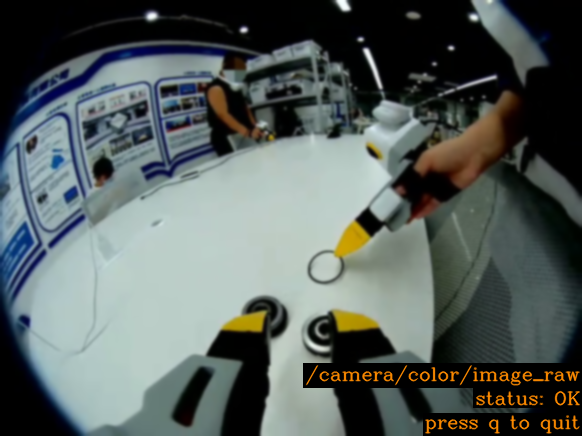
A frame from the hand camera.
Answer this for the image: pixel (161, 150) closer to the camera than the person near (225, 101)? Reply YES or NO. NO
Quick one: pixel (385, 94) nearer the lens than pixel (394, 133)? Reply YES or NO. NO
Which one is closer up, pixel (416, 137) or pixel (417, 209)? Measured from the camera, the closer of pixel (416, 137) and pixel (417, 209) is pixel (416, 137).
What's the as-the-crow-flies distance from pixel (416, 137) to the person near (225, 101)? Going straight from pixel (416, 137) to the person near (225, 101) covers 4.9 ft.
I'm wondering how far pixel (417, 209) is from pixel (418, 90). In the real scene, pixel (418, 90) and pixel (417, 209) are separated by 23.1 ft, point to point.
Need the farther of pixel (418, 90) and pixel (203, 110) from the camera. Of the pair pixel (418, 90) and pixel (203, 110), the one farther out is pixel (418, 90).
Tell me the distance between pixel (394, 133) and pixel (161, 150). As the crow flies, pixel (394, 133) to pixel (161, 150) is 7.8 ft.
